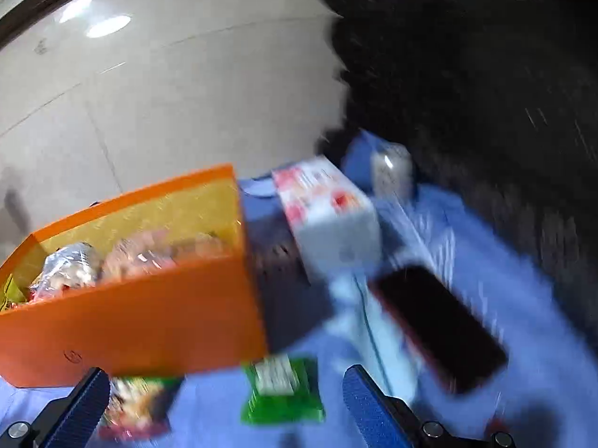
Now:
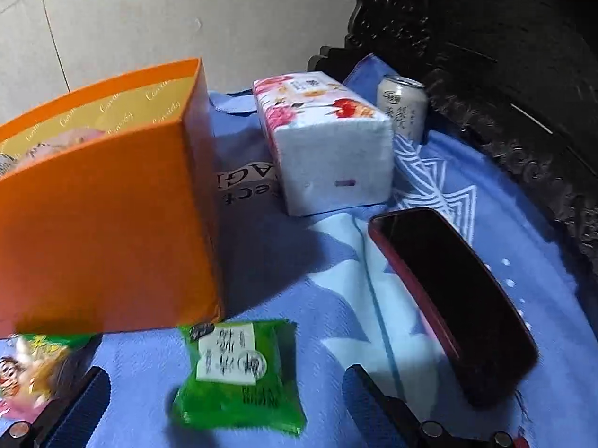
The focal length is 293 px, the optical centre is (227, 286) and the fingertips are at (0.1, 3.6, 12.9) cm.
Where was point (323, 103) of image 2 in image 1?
[325, 200]
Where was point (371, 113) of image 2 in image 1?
[360, 203]
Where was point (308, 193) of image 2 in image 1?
[320, 265]
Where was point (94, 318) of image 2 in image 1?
[177, 364]
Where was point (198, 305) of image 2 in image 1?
[252, 351]
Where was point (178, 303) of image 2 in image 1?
[239, 352]
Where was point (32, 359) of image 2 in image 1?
[132, 394]
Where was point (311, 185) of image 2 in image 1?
[322, 259]
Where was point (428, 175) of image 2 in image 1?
[415, 230]
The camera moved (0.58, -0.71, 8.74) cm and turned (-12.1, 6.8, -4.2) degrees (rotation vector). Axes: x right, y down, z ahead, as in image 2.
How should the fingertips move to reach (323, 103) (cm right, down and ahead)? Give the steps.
In image 1: (325, 200)
Lens distortion: too large to triangulate
Depth by eye ≈ 16.9 cm
Right of the camera ≈ 6.7 cm
Down from the camera ≈ -12.9 cm
From the fingertips = (right, down, depth) - fingertips = (6.7, -12.9, 16.9) - (0.1, 3.6, 12.9) = (6.6, -16.5, 4.0) cm
Between the fingers? no
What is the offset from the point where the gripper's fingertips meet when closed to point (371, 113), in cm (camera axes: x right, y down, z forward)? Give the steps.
In image 1: (360, 203)
Lens distortion: too large to triangulate
Depth by eye ≈ 15.5 cm
Right of the camera ≈ 9.7 cm
Down from the camera ≈ -11.7 cm
From the fingertips = (right, down, depth) - fingertips = (9.7, -11.7, 15.5) - (0.1, 3.6, 12.9) = (9.6, -15.3, 2.6) cm
Between the fingers? no
